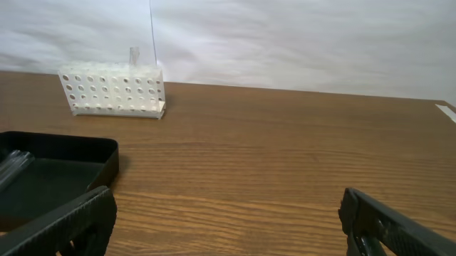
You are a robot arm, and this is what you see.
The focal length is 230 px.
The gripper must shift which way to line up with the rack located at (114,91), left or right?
Left

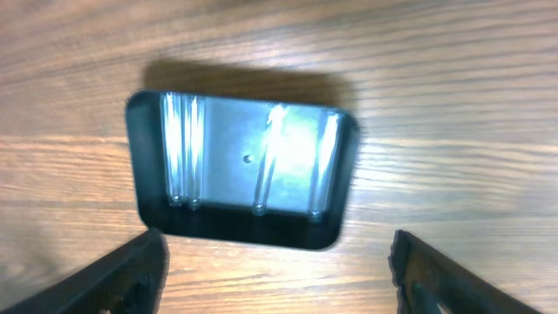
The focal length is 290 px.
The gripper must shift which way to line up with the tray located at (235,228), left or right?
Left

